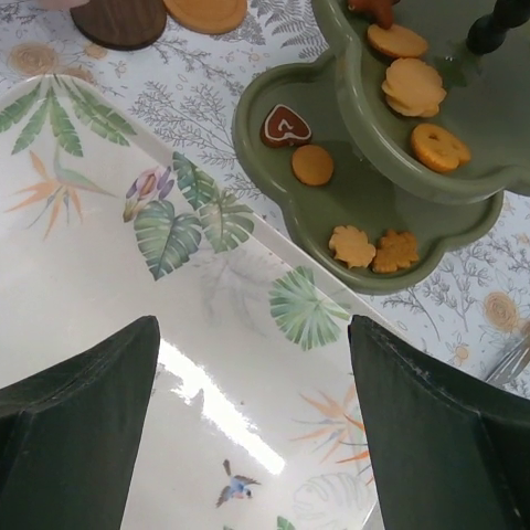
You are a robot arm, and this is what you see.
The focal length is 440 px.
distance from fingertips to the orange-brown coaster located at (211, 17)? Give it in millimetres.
Around 406 millimetres.
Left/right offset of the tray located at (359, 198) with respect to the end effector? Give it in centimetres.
9.7 centimetres right.
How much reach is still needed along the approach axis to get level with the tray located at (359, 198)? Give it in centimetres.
Around 23.8 centimetres.
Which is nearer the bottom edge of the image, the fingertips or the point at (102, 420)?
The point at (102, 420).
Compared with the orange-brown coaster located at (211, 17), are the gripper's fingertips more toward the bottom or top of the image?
Bottom.
